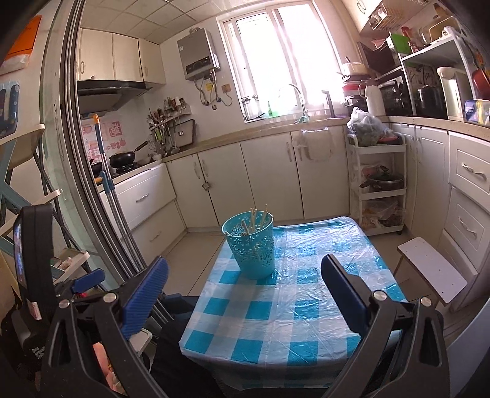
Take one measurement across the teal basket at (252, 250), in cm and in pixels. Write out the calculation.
Actual span: about 18.9 cm
Edges: (247, 212), (249, 278)
Apparent span = sqrt((249 - 247)^2 + (278 - 212)^2) = 66 px
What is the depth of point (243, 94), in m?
1.686
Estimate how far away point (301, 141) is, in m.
1.115
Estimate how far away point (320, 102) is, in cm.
152.4
